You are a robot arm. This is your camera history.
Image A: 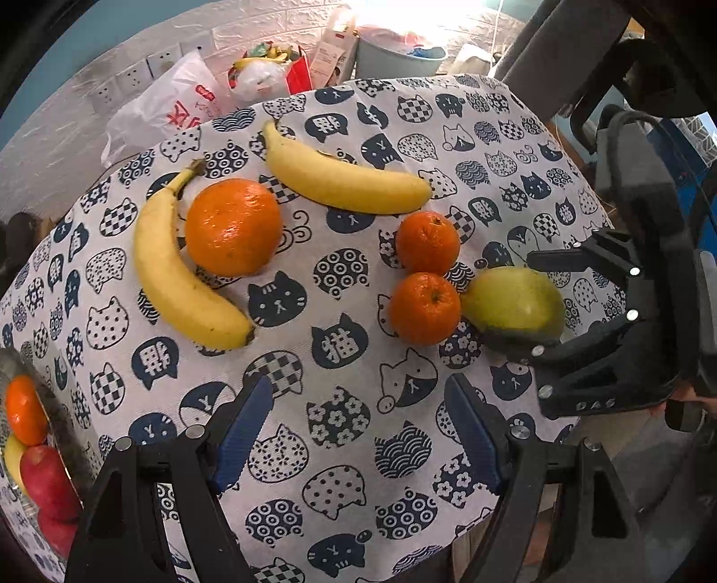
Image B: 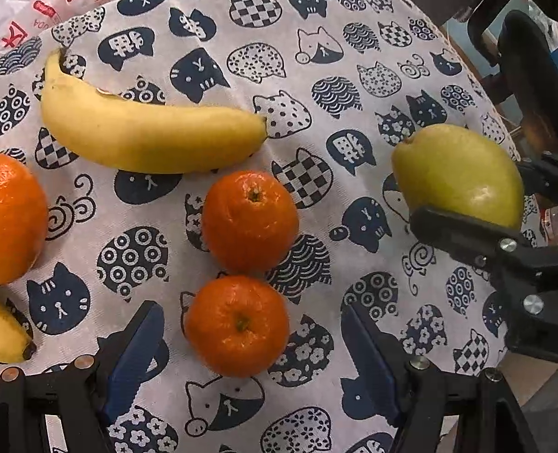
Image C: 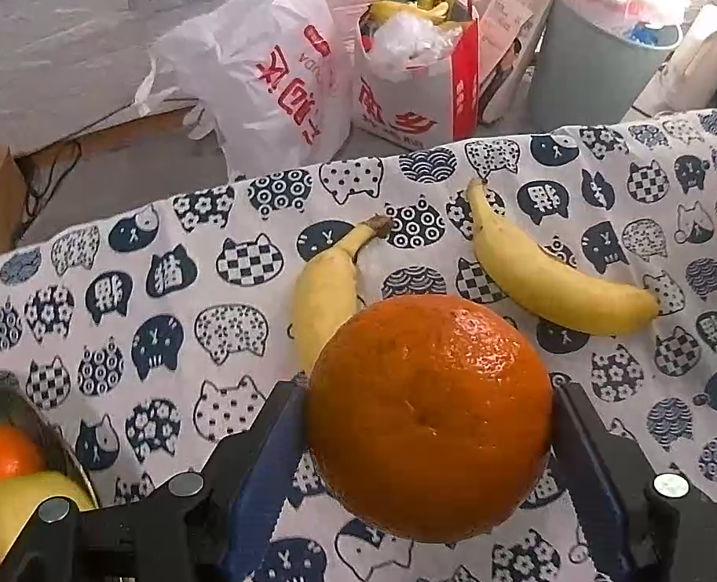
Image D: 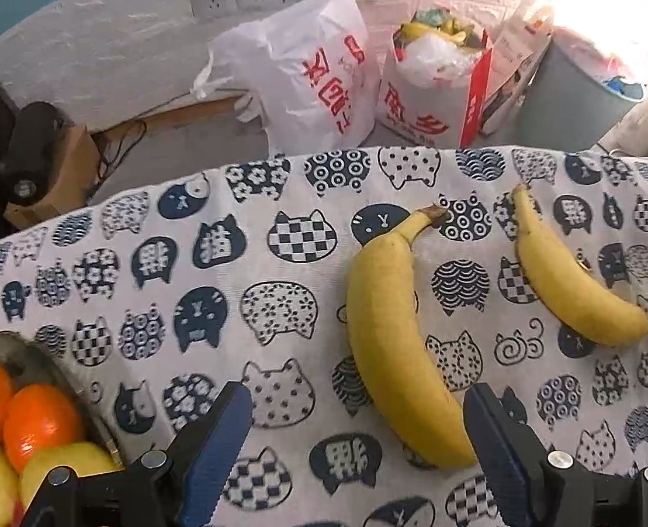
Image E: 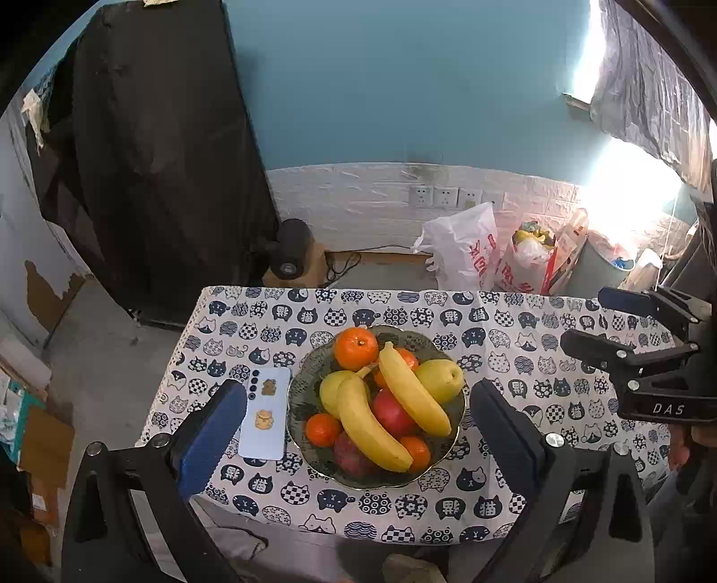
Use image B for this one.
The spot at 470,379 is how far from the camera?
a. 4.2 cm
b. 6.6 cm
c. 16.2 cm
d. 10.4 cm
b
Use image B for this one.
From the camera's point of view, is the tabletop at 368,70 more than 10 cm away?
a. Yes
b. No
a
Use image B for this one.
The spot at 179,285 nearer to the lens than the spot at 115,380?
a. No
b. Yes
a
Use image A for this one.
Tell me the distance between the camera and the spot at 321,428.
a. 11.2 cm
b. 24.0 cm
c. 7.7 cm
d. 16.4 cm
d
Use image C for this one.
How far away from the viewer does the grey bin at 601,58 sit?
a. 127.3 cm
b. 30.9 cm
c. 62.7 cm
c
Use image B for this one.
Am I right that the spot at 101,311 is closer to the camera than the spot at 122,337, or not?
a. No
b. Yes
a
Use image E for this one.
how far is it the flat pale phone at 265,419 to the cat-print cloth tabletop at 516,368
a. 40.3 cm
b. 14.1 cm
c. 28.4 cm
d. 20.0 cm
a
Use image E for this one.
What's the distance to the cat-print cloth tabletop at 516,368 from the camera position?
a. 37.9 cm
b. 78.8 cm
a
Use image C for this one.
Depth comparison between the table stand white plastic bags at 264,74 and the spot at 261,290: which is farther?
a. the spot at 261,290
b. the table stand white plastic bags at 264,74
b
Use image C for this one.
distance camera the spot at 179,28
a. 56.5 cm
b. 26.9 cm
a
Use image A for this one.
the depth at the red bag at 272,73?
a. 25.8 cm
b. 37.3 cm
b
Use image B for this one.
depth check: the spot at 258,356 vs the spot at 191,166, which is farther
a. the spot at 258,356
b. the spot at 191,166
b
